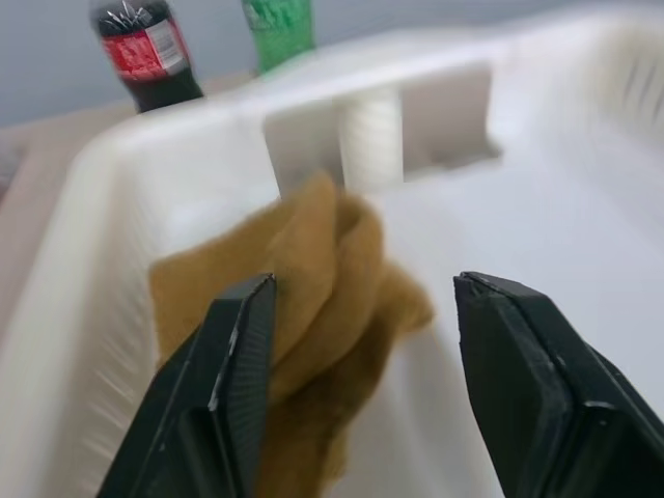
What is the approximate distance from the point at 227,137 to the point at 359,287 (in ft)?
0.397

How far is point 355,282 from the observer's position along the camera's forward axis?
0.352 ft

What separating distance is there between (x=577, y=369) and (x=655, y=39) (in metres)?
0.183

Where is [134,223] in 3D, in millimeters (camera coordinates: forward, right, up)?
(165, -78, 10)

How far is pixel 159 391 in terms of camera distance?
6.3 centimetres

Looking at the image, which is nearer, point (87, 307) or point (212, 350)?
point (212, 350)

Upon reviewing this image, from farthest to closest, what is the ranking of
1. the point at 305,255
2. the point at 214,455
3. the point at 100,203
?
the point at 100,203 > the point at 305,255 > the point at 214,455

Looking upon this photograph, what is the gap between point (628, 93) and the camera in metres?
0.187

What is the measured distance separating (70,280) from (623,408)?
13.6cm

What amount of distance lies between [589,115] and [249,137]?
169 mm

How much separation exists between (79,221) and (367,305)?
0.334 feet

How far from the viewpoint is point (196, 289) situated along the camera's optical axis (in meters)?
0.129

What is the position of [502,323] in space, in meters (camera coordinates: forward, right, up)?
(0.072, 0.032, -0.013)

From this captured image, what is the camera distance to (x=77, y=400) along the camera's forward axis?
0.105 meters

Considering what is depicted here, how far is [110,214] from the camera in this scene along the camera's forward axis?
151 mm

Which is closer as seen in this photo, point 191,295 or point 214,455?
point 214,455

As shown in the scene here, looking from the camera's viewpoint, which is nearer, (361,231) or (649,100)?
(361,231)

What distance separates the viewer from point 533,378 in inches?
2.45

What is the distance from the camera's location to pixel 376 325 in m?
0.114

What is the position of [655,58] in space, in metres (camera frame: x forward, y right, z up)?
(0.172, 0.141, 0.081)

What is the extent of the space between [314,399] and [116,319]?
0.236 ft

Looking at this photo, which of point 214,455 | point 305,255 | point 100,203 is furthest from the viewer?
point 100,203

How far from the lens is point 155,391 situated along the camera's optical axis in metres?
0.063
